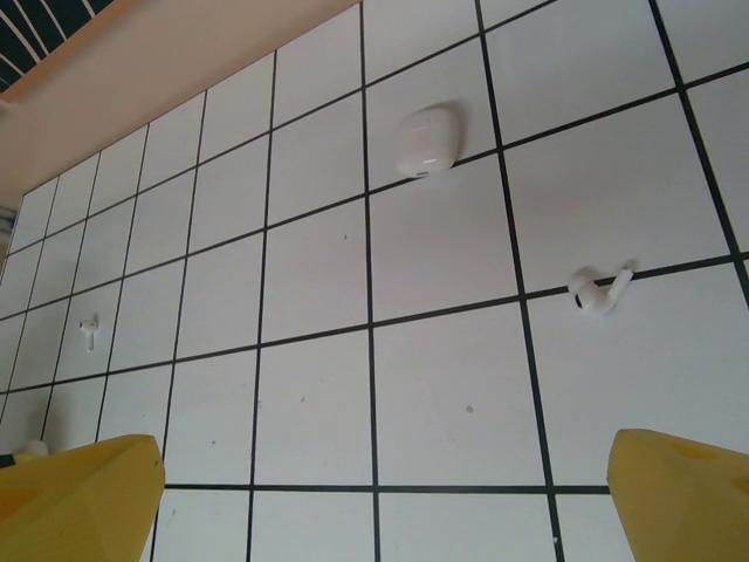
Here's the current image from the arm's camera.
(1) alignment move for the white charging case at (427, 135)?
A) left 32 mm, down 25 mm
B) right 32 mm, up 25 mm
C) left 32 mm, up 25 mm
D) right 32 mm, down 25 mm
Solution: B
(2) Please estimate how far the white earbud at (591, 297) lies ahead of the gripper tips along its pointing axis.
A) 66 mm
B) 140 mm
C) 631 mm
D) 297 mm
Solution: B
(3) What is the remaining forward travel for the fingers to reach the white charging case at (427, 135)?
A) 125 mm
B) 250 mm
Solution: B
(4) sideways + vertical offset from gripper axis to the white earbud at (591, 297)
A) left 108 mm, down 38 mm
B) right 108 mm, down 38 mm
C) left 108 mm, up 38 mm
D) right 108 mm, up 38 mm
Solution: B
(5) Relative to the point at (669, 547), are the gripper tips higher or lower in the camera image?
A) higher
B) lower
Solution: A
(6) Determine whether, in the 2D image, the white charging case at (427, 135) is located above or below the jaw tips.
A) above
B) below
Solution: A
